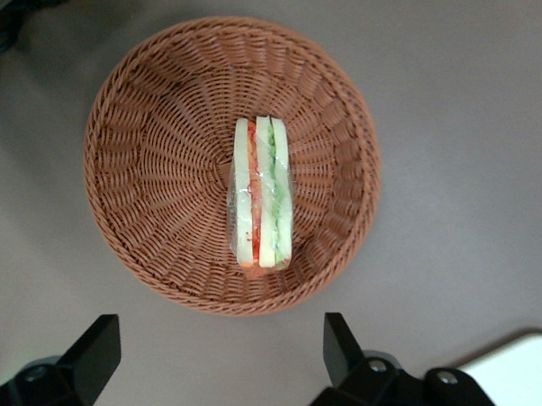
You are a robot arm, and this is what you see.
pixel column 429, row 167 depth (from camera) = 37.5 centimeters.
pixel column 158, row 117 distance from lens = 37.3 centimeters.
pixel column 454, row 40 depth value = 34.5 centimeters.
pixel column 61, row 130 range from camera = 40.2 centimeters.
